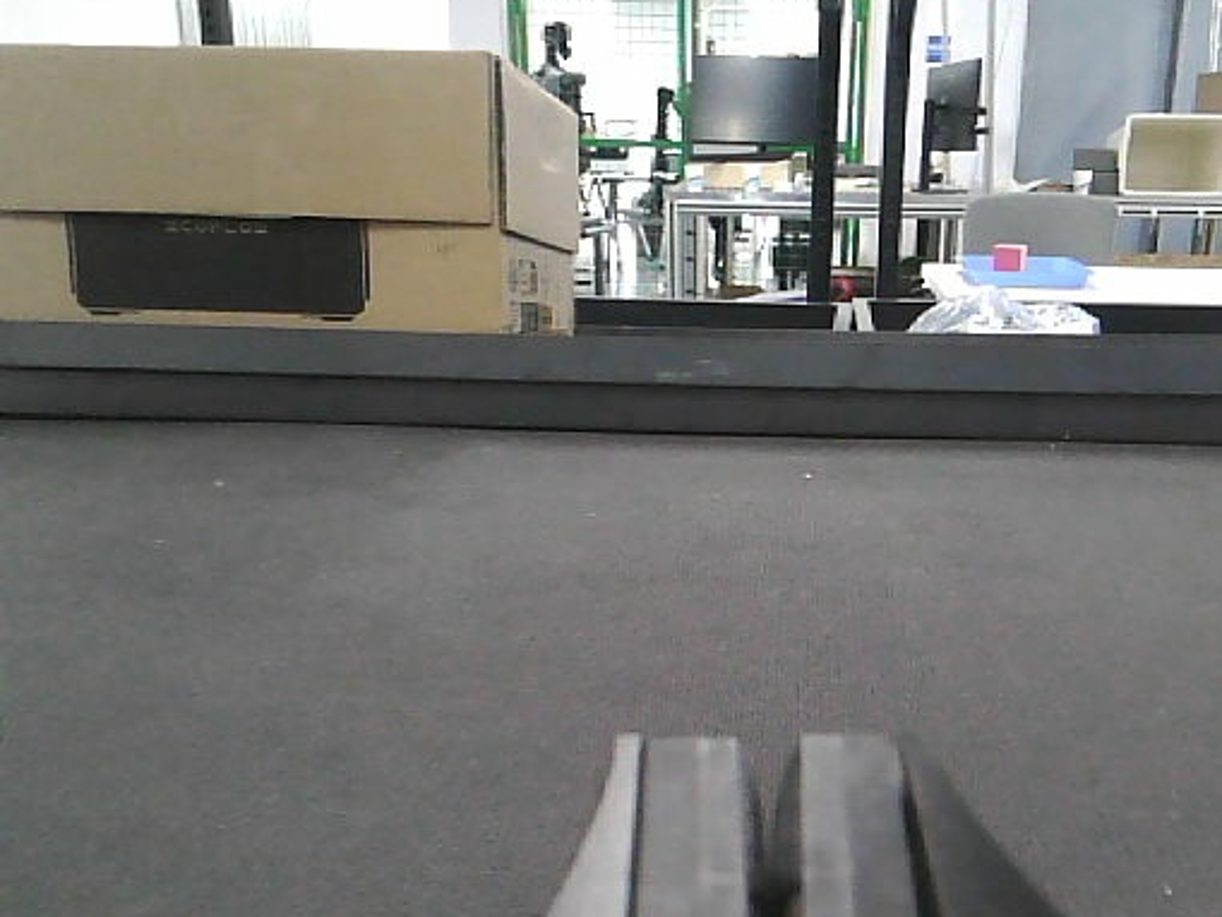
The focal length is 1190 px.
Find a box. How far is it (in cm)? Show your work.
Pixel: (188, 186)
Edge pixels: (284, 324), (291, 48)
Span in the image = √((291 - 284)² + (324 - 48)²) = 276 px
Physical span ≈ 20.9 cm
Depth = focal length · physical span / span in the image = 1190 · 20.9 / 276 = 90.1 cm
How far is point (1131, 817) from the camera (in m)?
0.428
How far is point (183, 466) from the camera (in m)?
0.837
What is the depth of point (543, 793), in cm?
44.0
